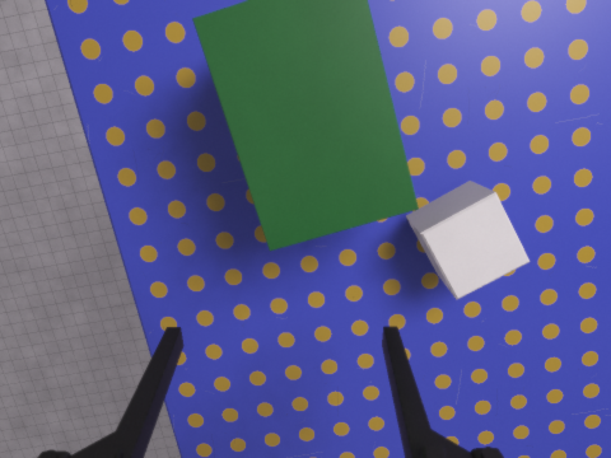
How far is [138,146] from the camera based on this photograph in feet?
0.743

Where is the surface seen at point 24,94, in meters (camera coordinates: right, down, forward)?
(-0.635, -0.304, 1.059)

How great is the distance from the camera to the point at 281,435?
0.868 feet

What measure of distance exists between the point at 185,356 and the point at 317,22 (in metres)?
0.187

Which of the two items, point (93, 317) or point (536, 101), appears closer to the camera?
point (536, 101)

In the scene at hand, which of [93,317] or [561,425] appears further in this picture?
[93,317]

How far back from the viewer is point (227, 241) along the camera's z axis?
23.7cm

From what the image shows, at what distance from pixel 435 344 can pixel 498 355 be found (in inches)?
1.38

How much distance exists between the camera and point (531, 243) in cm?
23.3

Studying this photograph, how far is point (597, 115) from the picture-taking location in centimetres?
21.6

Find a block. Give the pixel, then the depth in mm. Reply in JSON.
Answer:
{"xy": [467, 238], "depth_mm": 196}

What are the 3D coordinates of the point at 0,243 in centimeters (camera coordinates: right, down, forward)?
(-74.7, 3.6, 114.8)

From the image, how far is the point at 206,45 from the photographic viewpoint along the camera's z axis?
0.489ft

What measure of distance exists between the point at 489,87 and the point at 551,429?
194 mm

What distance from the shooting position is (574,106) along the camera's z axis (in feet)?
0.708

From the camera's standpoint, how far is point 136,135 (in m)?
0.225

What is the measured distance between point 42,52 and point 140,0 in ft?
3.316

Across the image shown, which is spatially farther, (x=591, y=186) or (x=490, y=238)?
(x=591, y=186)
